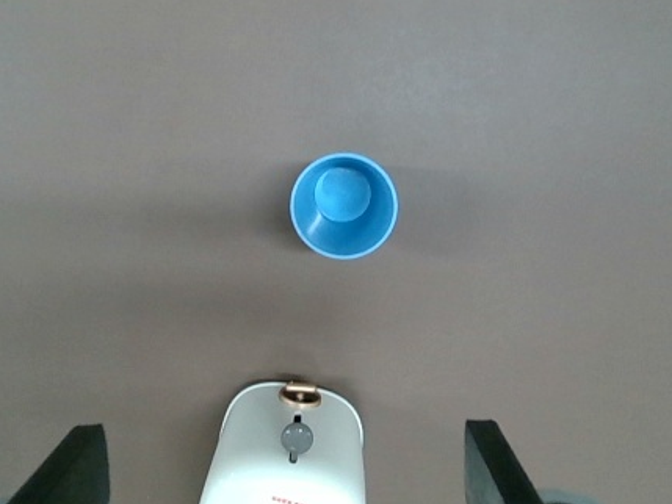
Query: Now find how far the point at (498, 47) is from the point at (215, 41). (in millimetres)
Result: 259
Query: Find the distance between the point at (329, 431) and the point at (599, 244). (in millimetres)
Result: 305
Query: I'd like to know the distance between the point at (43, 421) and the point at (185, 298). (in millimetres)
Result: 200
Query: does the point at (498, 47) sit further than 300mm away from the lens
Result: yes
